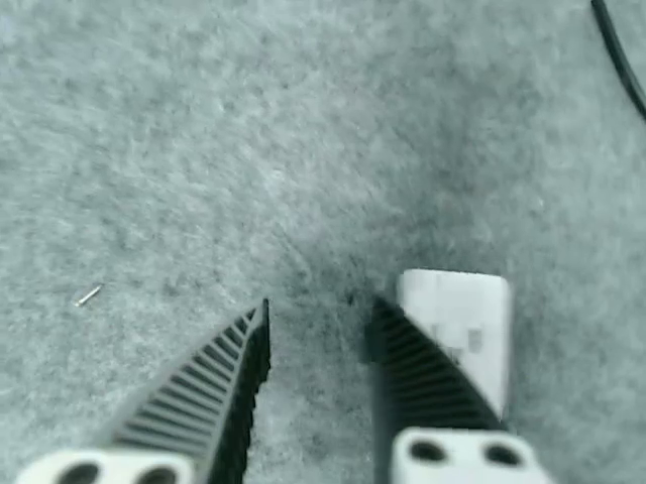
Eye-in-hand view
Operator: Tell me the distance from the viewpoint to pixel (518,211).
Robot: 16.4 centimetres
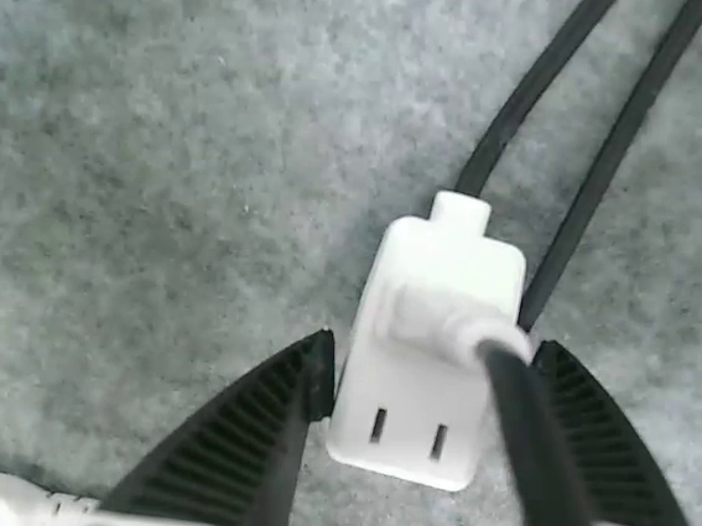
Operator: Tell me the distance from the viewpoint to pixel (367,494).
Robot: 14.6 centimetres
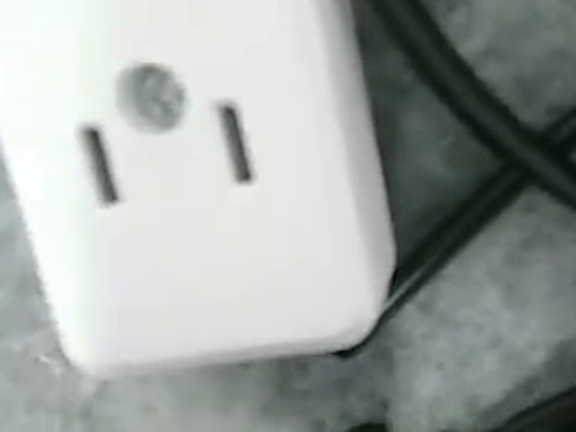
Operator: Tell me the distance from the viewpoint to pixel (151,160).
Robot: 8.6 centimetres
